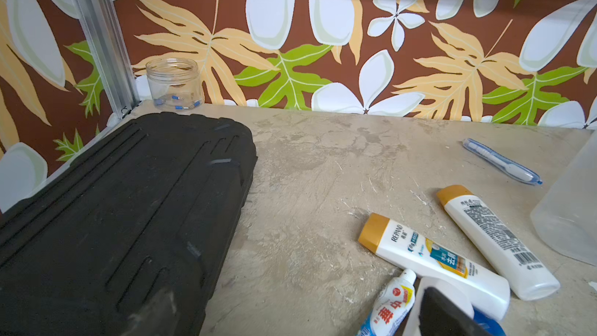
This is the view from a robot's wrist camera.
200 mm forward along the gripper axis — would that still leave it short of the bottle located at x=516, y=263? nope
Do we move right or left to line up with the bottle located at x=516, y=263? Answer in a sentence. For alignment with the bottle located at x=516, y=263, the direction of travel is right.
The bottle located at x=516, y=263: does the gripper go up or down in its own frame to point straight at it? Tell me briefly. It's down.
